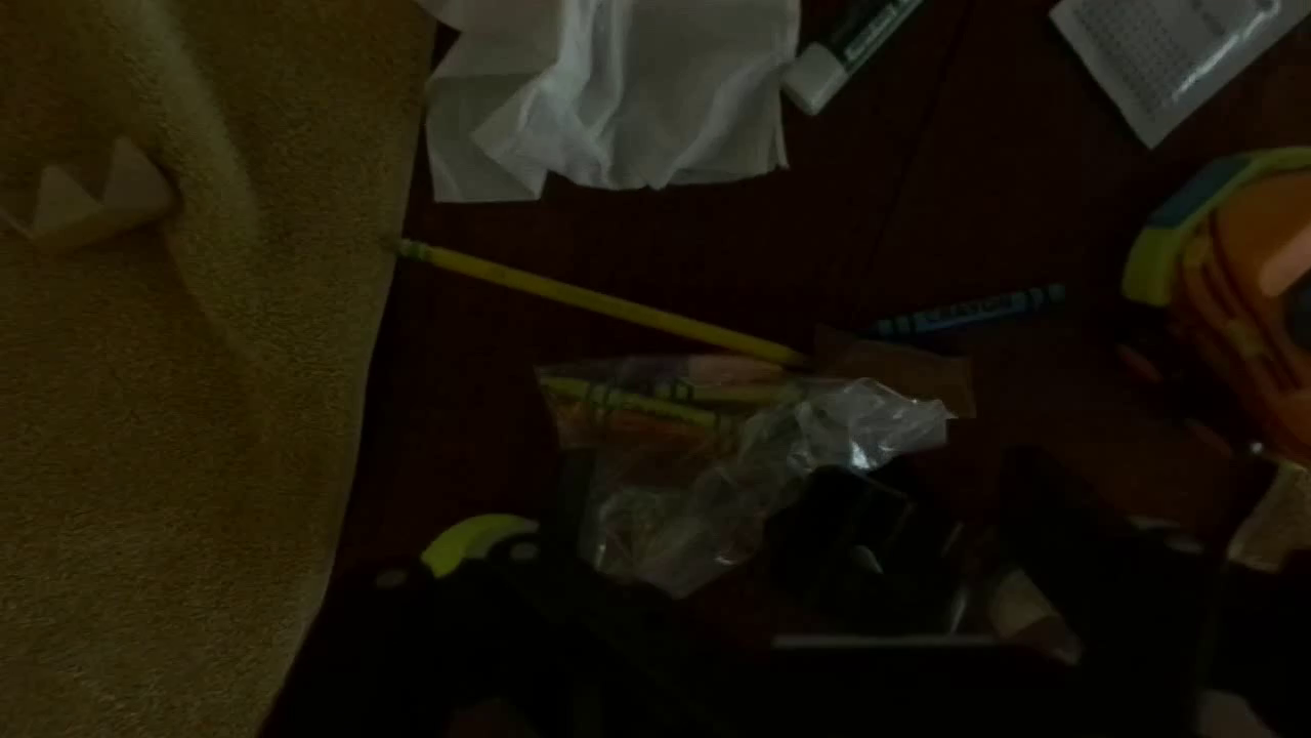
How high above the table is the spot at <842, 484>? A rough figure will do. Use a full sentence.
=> Measured up from the table, the spot at <842, 484> is at 51 millimeters.
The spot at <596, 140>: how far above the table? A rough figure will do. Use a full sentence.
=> Measured up from the table, the spot at <596, 140> is at 16 millimeters.
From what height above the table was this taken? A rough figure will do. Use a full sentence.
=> The camera is 296 millimeters above the table.
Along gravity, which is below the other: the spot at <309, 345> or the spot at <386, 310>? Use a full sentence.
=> Of the spot at <309, 345> and the spot at <386, 310>, the spot at <386, 310> is lower.
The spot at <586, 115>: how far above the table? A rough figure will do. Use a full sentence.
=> Relative to the table, the height of the spot at <586, 115> is 19 millimeters.
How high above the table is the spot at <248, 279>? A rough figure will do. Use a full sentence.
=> Measured up from the table, the spot at <248, 279> is at 20 millimeters.
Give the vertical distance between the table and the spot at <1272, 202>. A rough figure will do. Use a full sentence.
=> The spot at <1272, 202> is 45 millimeters above the table.
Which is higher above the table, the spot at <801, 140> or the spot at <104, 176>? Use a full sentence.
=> The one that's higher is the spot at <104, 176>.
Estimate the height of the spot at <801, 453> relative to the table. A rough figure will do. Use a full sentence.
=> The spot at <801, 453> is 50 millimeters above the table.
